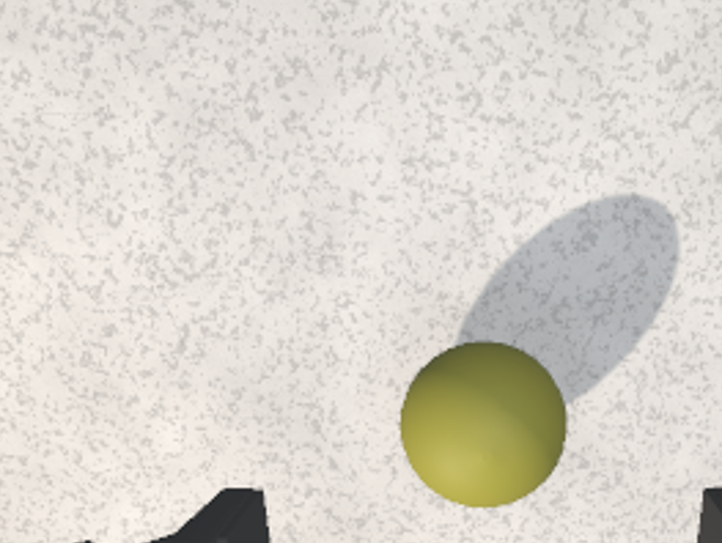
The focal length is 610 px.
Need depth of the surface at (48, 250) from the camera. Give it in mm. 290
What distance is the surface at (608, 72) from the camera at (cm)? 24.6
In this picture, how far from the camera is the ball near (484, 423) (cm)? 20.2
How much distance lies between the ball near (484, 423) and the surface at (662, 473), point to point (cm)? 12.1
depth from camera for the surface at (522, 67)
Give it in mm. 252
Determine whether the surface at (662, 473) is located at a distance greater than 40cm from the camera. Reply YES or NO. NO
